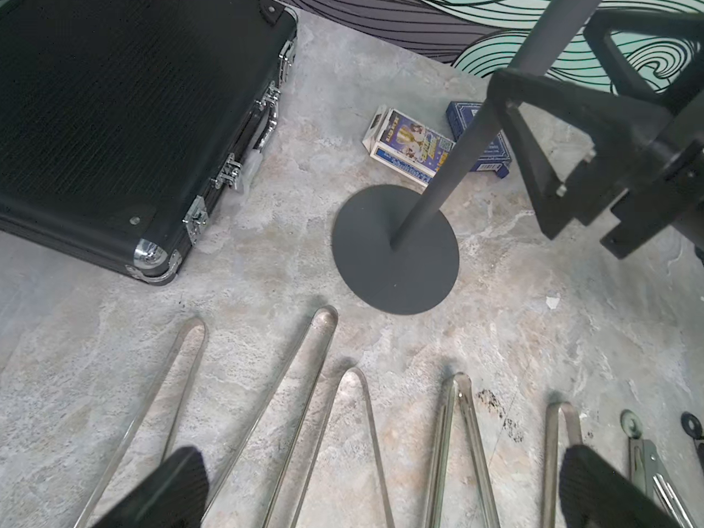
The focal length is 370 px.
[INFO] fingertips to the black case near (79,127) along approach axis: 0.245 m
[INFO] horizontal and vertical end effector correction for the black case: left: 0.244 m; up: 0.037 m
